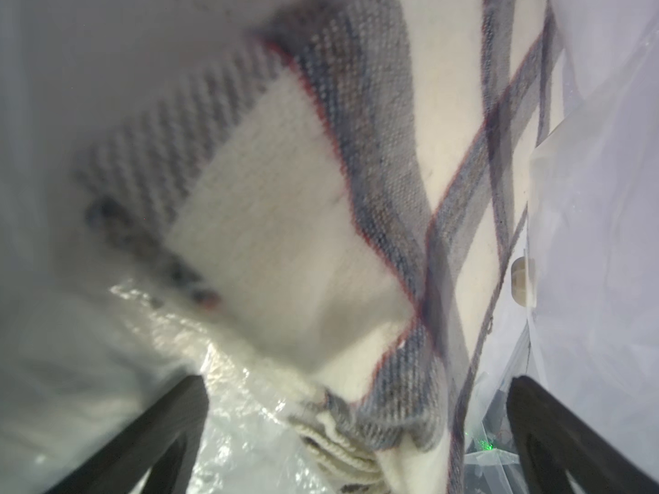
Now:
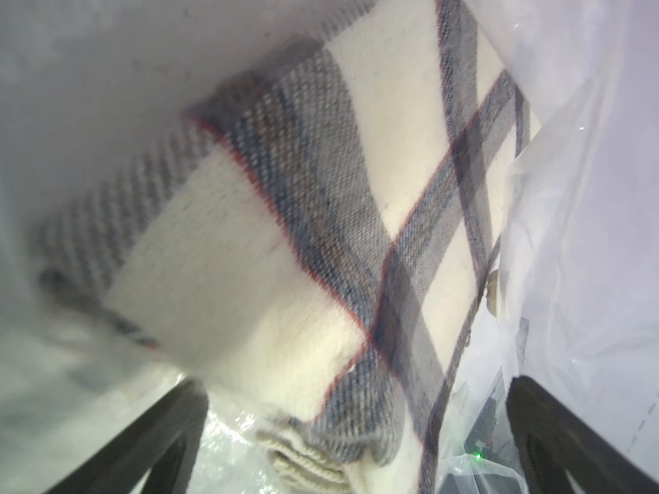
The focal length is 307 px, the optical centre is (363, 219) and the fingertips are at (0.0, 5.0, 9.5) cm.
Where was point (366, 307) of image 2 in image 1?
[415, 279]
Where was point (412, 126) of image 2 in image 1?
[455, 90]
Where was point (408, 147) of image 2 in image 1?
[451, 113]
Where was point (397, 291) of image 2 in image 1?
[438, 267]
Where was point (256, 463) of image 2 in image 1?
[292, 445]
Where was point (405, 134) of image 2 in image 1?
[449, 98]
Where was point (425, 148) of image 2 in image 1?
[464, 117]
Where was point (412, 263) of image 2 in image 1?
[448, 240]
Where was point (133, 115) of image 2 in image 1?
[172, 50]
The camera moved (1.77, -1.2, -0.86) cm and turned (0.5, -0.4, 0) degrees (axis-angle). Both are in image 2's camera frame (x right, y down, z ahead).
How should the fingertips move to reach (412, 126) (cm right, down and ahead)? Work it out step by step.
In image 1: (455, 90)
Lens distortion: small
Without the rotation = (455, 90) rotated by (-0.5, 0.4, 0) degrees = (457, 93)
Parallax in x = 457 - 412 = 45 px
Pixels from centre = 457 - 363 = 94 px
Depth = (focal length * move right - pixels from centre * move ahead) / parallax = (307 * 1.77 - 94 * (-0.86)) / 45 = (543.39 - (-80.84)) / 45 = 624.23 / 45 = 13.9 cm
Right of the camera: about 2.2 cm
Down from the camera: about -3.9 cm
From the fingertips = (right, down, depth) - fingertips = (2.2, -3.9, 13.9) - (0.0, 5.0, 9.5) = (2.2, -8.9, 4.4) cm
Is that point where the fingertips would close? no
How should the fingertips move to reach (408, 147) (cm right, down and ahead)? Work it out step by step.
In image 1: (451, 113)
Lens distortion: small
Without the rotation = (451, 113) rotated by (-0.5, 0.4, 0) degrees = (453, 116)
Parallax in x = 453 - 408 = 45 px
Pixels from centre = 453 - 363 = 90 px
Depth = (focal length * move right - pixels from centre * move ahead) / parallax = (307 * 1.77 - 90 * (-0.86)) / 45 = (543.39 - (-77.4)) / 45 = 620.79 / 45 = 13.8 cm
Right of the camera: about 2.0 cm
Down from the camera: about -3.0 cm
From the fingertips = (right, down, depth) - fingertips = (2.0, -3.0, 13.8) - (0.0, 5.0, 9.5) = (2.0, -8.0, 4.3) cm
Is that point where the fingertips would close? no
